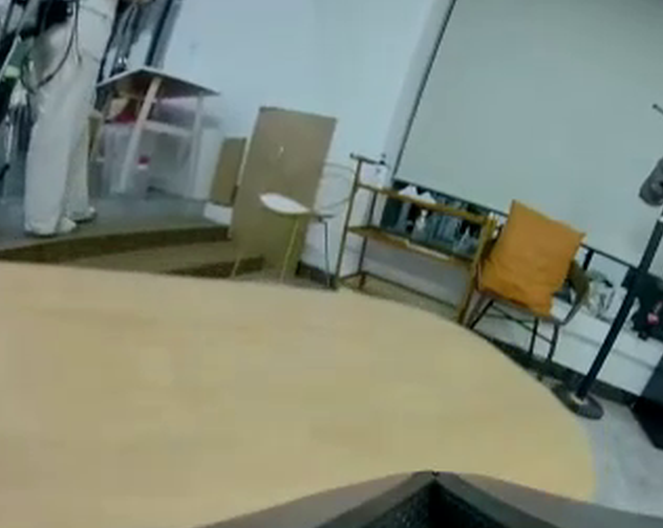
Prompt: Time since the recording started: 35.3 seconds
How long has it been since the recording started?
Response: It has been 35.3 seconds since the recording started.

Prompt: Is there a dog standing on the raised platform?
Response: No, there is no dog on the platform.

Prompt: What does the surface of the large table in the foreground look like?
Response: Smooth, pale wood

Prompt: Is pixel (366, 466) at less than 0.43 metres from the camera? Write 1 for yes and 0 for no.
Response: 1

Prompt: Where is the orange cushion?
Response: On a chair

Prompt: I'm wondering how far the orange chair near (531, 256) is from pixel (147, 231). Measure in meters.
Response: 1.91

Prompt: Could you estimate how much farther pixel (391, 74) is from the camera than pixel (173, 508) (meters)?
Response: 1.52

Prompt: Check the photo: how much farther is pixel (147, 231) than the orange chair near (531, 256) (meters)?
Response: 0.48

